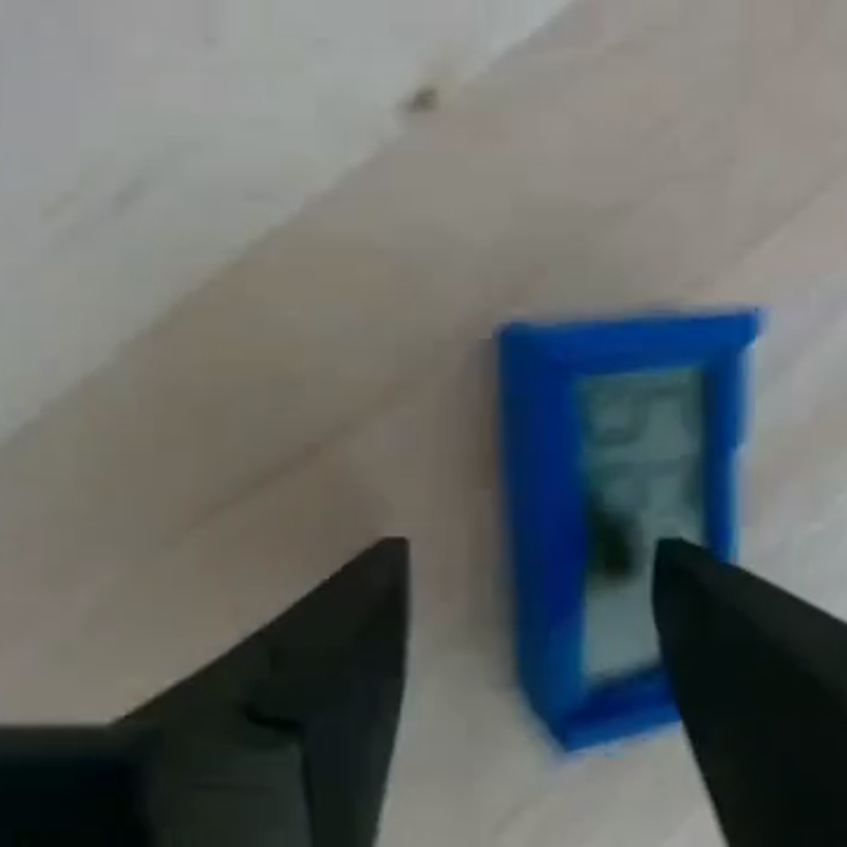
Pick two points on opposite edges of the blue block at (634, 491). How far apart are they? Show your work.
True size: about 6.2 cm
Edges: (627, 316), (645, 732)
Size in the image = sqrt((645 - 627)^2 + (732 - 316)^2) = 416 px
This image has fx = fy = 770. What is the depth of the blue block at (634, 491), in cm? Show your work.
Distance from the camera = focal length * true size / size in the image = 770 * 6.2 / 416 = 11.5 cm
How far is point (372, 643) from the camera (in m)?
0.081
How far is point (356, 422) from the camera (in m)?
0.107
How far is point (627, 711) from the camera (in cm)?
11.3
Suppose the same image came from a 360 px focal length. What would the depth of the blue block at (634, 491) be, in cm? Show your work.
Distance from the camera = focal length * true size / size in the image = 360 * 6.2 / 416 = 5.4 cm
